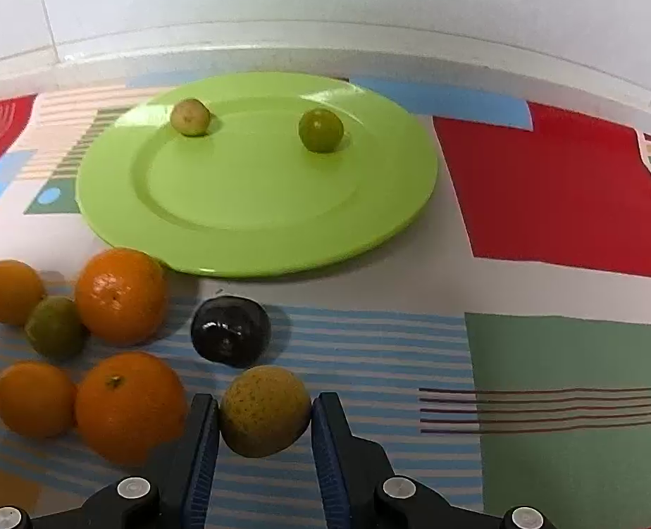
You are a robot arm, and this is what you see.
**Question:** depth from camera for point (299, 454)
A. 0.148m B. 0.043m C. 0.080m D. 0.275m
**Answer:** A

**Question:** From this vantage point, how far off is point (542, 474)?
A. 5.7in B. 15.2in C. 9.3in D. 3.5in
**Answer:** A

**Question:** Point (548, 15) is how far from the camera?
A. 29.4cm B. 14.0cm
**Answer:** A

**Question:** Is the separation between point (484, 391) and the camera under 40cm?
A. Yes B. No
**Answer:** A

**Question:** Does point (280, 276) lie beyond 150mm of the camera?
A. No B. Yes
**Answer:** B

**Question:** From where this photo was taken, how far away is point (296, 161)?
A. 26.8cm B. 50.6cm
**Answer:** A

